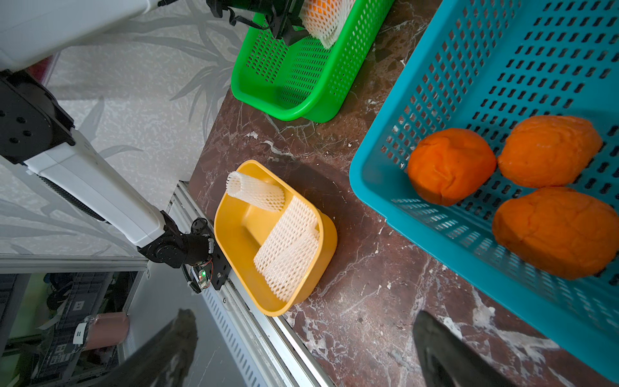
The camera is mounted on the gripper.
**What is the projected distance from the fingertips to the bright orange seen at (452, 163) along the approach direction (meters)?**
Around 0.129 m to go.

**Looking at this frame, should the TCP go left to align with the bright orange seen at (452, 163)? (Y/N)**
N

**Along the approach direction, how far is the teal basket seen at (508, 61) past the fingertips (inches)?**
8.7 in from the fingertips.

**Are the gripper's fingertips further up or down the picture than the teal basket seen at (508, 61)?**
In the picture, the gripper's fingertips appear further down.

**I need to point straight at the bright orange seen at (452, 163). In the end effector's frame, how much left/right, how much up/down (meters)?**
You'd move 0.136 m right and 0.023 m up.

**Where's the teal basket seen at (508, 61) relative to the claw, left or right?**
The answer is right.

